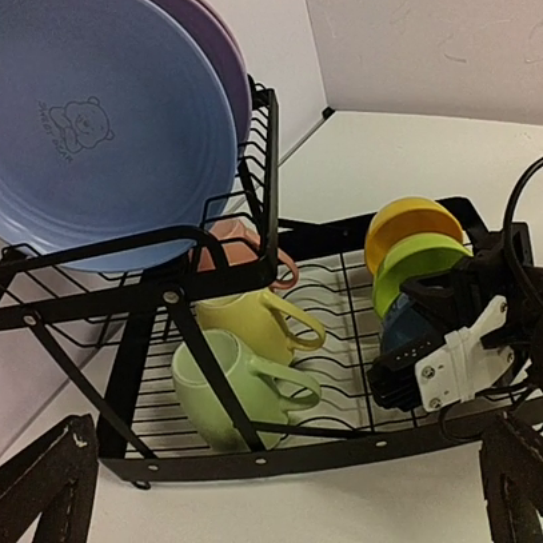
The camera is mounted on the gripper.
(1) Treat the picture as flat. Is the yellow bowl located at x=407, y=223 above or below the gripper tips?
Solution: Above.
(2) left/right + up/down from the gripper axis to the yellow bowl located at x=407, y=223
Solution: Right 11.9cm and down 11.2cm.
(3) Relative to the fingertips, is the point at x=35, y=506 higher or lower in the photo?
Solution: Lower.
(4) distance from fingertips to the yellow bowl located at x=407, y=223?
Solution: Approx. 37.9cm.
